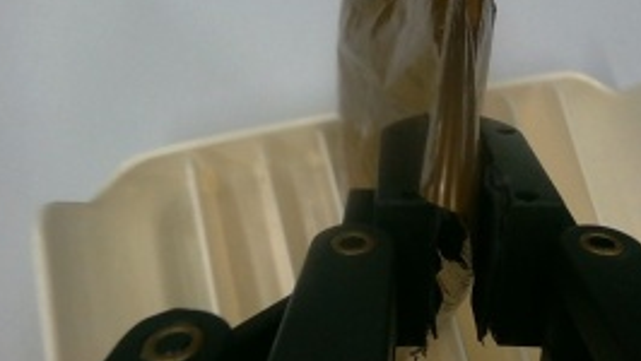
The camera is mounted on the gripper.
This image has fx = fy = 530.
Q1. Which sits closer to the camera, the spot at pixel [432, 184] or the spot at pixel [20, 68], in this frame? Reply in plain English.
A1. Of the spot at pixel [432, 184] and the spot at pixel [20, 68], the shallower in depth is the spot at pixel [432, 184].

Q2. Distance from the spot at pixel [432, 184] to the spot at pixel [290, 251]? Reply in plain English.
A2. The spot at pixel [290, 251] and the spot at pixel [432, 184] are 0.171 m apart.

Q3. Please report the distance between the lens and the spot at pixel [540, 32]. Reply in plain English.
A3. The estimated depth of the spot at pixel [540, 32] from the camera is 0.287 m.

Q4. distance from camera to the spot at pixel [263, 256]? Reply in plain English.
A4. The spot at pixel [263, 256] is at a depth of 0.244 m.

